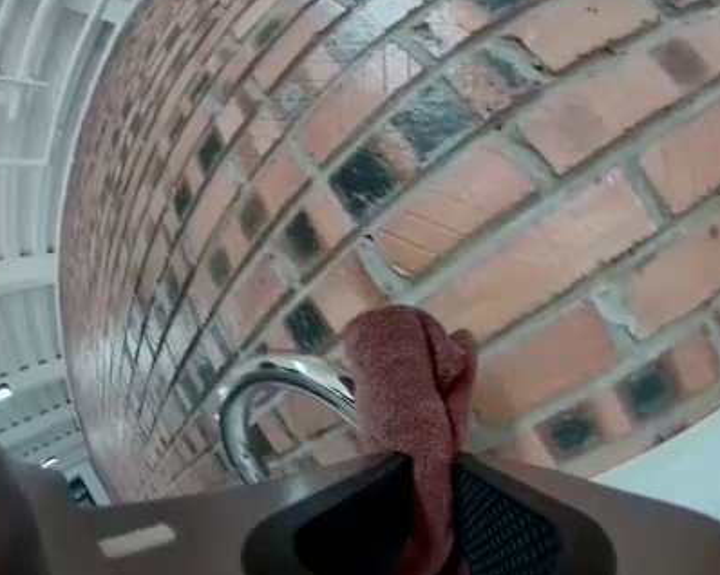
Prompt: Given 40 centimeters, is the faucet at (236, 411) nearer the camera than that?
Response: yep

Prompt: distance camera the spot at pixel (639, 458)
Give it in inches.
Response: Looks like 4.2 inches.

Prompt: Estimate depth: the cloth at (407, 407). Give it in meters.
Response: That's 0.099 meters.

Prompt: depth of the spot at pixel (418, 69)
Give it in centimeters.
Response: Roughly 17.7 centimeters.

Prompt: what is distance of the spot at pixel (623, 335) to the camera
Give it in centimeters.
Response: 11.8 centimeters from the camera.

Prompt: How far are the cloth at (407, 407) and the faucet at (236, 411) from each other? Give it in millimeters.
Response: roughly 129 millimeters

